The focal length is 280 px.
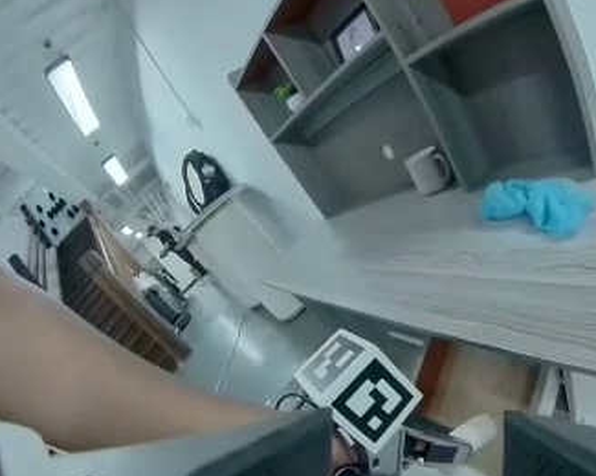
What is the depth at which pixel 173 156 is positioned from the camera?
10.982 ft

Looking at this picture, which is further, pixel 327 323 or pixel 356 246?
pixel 327 323

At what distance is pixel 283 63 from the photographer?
68.7 centimetres

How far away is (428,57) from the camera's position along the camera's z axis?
0.45m

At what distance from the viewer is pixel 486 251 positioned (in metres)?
0.30

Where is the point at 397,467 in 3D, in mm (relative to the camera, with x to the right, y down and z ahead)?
(63, 186, 170)

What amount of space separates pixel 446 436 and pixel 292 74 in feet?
2.62

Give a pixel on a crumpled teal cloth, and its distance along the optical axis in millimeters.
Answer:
[541,202], 253 millimeters

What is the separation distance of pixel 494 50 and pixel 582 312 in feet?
1.61

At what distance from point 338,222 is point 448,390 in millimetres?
665

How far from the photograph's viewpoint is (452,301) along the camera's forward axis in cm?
27.8

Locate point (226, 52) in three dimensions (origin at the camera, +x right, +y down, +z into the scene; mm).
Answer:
(-347, -767, 1154)

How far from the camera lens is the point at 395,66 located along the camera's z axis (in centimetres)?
57.1

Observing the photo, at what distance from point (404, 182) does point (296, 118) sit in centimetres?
36.9

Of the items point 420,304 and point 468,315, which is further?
point 420,304

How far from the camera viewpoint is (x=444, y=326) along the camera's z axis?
10.10 inches

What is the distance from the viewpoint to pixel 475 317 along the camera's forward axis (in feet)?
0.77

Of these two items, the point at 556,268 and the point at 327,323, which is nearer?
the point at 556,268
